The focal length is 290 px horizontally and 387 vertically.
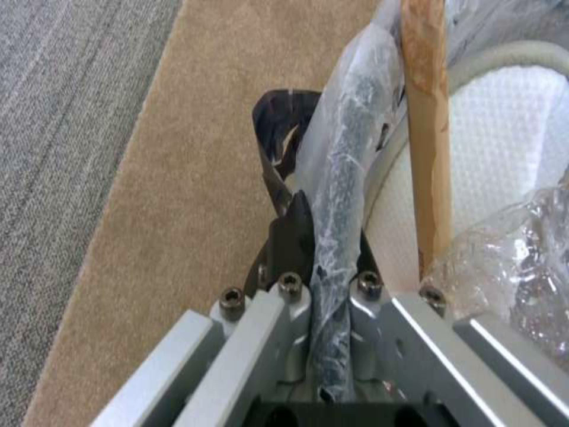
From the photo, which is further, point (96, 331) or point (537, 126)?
point (96, 331)

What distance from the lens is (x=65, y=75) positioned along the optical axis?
1.547 ft

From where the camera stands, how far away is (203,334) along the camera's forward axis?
78mm

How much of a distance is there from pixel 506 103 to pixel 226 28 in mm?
524

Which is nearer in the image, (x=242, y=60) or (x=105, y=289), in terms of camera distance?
(x=105, y=289)

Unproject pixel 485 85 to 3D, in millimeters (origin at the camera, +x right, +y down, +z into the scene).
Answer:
(106, -52, 153)

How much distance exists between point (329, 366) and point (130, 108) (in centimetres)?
50.1

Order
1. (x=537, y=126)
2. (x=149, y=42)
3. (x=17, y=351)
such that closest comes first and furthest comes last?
(x=537, y=126) < (x=17, y=351) < (x=149, y=42)

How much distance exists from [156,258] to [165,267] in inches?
0.60

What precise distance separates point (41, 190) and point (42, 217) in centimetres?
3.3

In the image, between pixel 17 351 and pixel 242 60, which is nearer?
pixel 17 351

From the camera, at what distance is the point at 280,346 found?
0.083 m

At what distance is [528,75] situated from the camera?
0.146 metres

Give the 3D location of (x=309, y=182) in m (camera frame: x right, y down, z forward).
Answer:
(0.011, -0.010, 0.125)

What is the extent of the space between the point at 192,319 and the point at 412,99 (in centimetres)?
9.8

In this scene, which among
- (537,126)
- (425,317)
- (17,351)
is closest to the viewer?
(425,317)

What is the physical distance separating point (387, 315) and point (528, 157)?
0.124 meters

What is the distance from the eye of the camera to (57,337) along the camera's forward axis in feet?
1.186

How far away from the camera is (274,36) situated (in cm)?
58.1

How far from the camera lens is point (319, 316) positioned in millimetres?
95

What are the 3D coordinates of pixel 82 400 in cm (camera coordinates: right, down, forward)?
(-24.6, 16.8, 35.0)

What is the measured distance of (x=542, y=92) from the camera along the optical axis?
14.5 cm

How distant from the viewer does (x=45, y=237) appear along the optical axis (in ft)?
1.295
